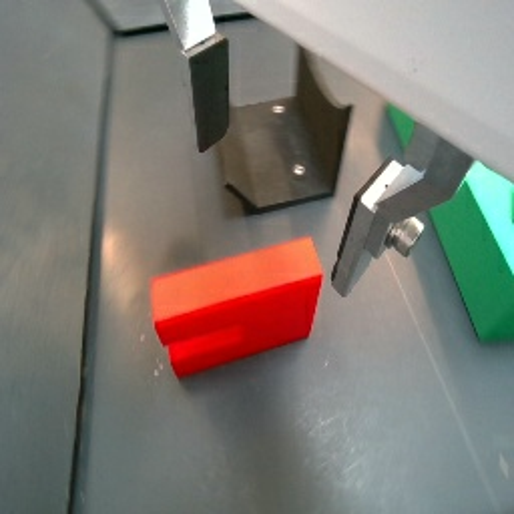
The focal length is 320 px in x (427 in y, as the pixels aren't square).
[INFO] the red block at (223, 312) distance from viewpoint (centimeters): 18.5
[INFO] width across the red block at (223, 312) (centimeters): 6.2
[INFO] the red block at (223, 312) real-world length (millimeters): 98
